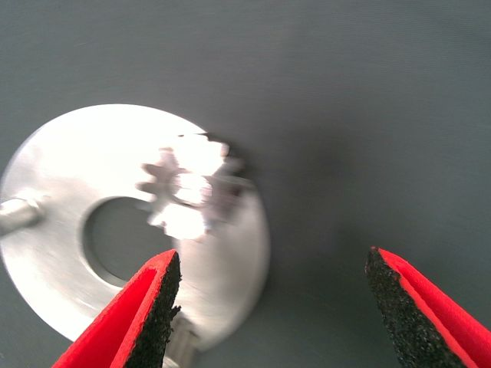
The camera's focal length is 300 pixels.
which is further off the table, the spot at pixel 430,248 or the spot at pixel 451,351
It's the spot at pixel 451,351.
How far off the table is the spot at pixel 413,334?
It's 73mm up.
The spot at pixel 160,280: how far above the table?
It's 67mm up.
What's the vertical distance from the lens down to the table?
The camera is at 138mm.
